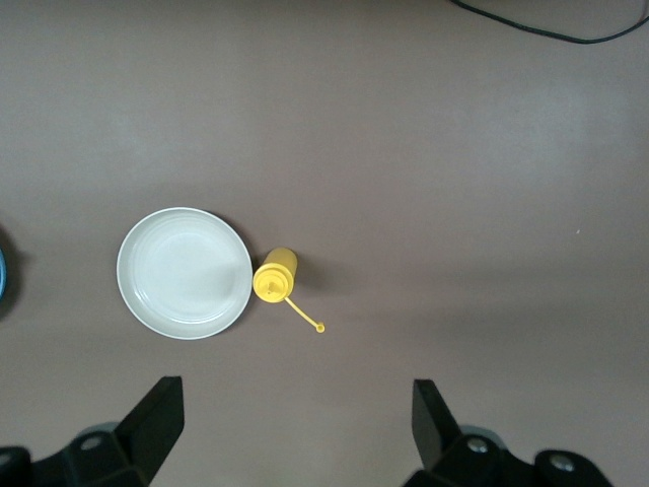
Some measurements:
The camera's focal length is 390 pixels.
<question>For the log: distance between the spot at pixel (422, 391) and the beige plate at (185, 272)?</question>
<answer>20 in or so.</answer>
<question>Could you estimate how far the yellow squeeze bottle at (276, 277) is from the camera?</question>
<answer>The camera is 18 in from the yellow squeeze bottle at (276, 277).</answer>
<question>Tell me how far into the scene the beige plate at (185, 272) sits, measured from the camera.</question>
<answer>About 23 in from the camera.</answer>
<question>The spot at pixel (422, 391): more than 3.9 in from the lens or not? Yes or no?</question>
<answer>yes</answer>
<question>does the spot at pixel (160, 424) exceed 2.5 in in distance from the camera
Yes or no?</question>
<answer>yes</answer>
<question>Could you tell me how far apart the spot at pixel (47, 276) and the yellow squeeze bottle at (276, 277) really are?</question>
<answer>About 16 in.</answer>
